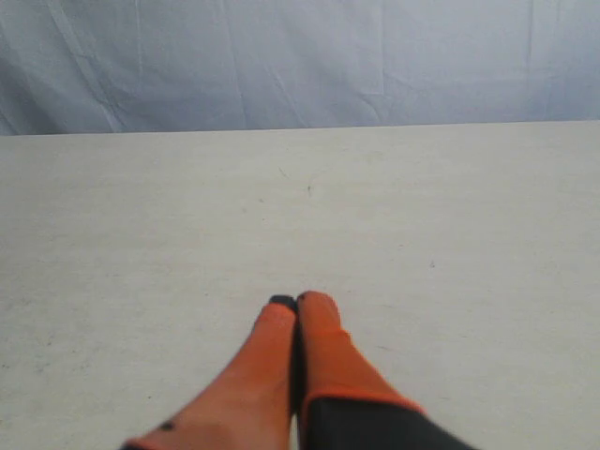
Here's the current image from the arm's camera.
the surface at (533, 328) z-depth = 35 centimeters
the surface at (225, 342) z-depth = 36 centimeters
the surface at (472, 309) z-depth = 37 centimeters
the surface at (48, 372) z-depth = 35 centimeters
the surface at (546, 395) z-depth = 30 centimeters
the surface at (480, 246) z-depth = 43 centimeters
